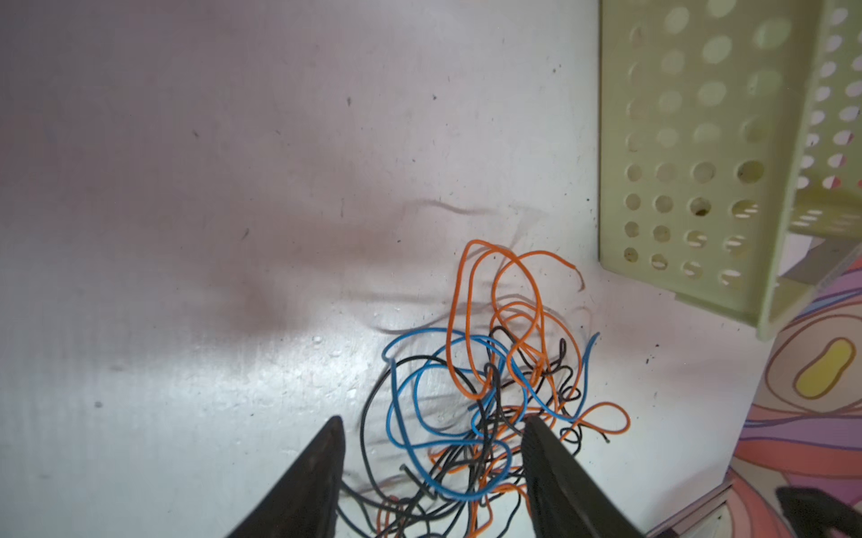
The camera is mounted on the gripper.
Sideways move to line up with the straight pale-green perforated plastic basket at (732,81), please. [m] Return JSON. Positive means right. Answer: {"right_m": 0.118}
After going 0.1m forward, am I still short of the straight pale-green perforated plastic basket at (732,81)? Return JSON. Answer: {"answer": false}
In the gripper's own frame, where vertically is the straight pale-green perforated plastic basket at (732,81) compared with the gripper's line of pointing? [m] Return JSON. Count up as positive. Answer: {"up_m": 0.095}
